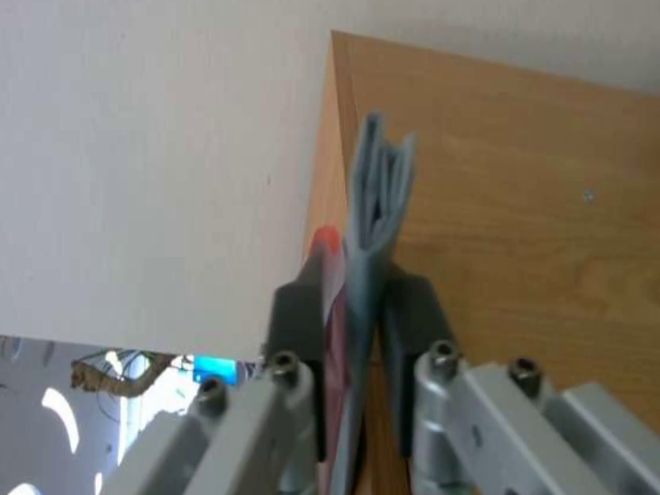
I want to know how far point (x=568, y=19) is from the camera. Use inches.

15.9 in

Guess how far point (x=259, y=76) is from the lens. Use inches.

16.1 in

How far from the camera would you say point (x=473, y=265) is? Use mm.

183 mm

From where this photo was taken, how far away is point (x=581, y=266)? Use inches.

7.7 in

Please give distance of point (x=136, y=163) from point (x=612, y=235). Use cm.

45.3 cm

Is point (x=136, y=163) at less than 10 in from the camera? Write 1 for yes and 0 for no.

0

